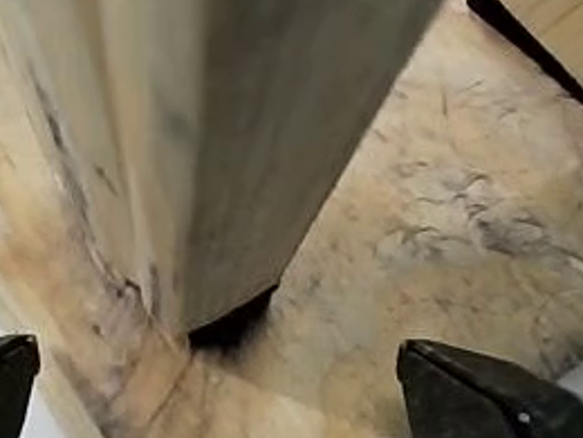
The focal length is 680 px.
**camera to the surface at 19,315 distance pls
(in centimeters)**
11.2

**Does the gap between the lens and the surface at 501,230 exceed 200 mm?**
no

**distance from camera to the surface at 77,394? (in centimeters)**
10.3

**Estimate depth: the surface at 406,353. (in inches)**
3.5

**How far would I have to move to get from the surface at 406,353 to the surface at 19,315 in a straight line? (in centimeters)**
6.6

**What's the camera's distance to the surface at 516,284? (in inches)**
4.8

